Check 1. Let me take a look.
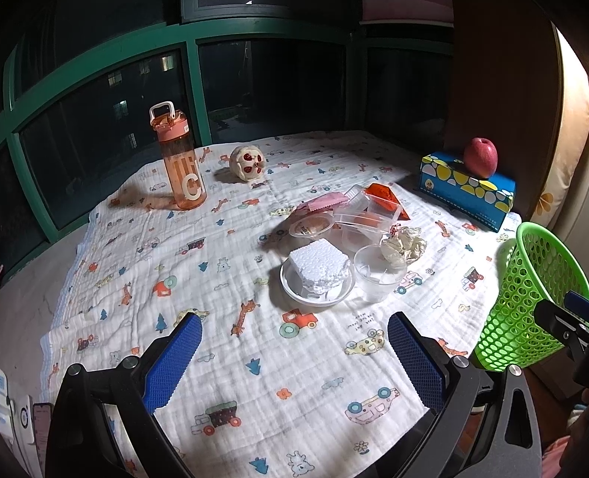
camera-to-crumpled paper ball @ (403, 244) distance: 11.5 inches.
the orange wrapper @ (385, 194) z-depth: 13.9 inches.
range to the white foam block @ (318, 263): 10.8 inches.
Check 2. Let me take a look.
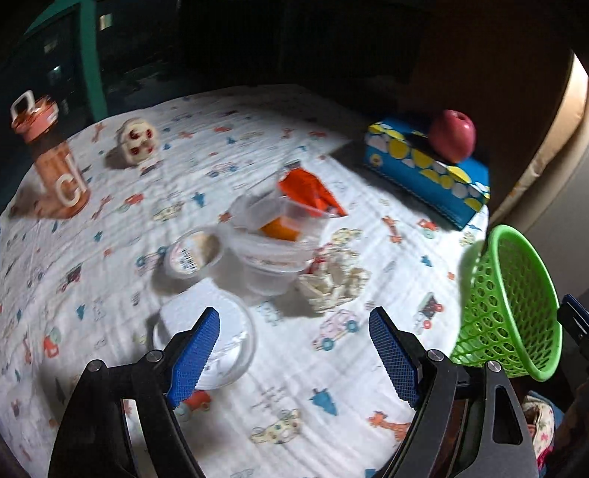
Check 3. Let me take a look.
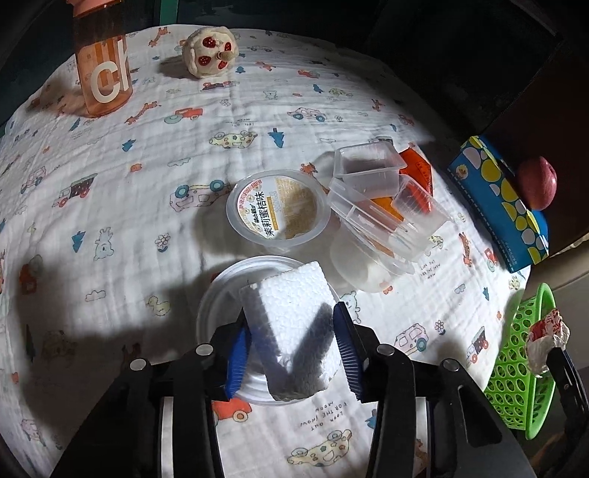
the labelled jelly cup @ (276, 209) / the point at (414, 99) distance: 22.0 inches.
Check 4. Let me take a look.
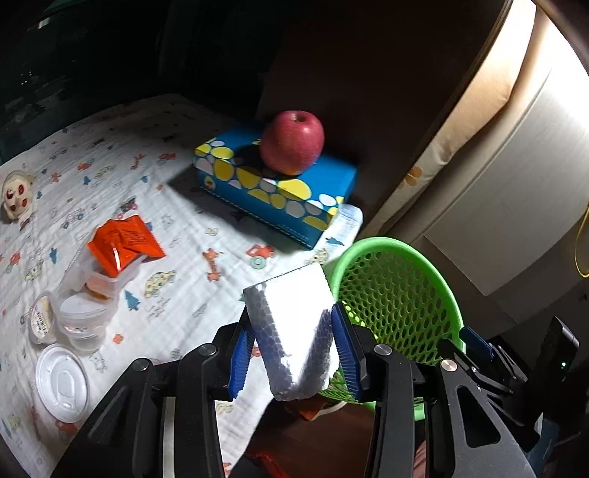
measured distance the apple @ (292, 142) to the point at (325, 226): 4.5 inches.
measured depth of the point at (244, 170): 11.3 inches.
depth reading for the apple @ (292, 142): 10.1 inches.
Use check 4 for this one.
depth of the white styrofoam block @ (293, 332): 4.0 inches.
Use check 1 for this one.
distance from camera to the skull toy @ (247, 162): 19.6 inches.
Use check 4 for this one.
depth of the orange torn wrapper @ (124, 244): 8.5 inches.
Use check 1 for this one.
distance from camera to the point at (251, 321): 10.0 inches.
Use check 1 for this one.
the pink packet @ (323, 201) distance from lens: 11.6 inches.
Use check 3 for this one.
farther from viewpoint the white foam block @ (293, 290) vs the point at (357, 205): The point at (357, 205).
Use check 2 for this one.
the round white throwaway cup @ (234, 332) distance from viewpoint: 6.5 inches.
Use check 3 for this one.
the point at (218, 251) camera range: 6.3 inches.
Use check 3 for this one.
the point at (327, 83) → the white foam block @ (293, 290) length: 15.0 inches.
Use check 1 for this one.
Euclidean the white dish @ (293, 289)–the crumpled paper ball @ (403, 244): 6.4 inches.
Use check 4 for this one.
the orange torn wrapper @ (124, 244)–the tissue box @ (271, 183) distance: 7.8 inches.
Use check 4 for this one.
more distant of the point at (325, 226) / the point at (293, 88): The point at (293, 88).
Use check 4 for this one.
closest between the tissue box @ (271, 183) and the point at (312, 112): The tissue box @ (271, 183).
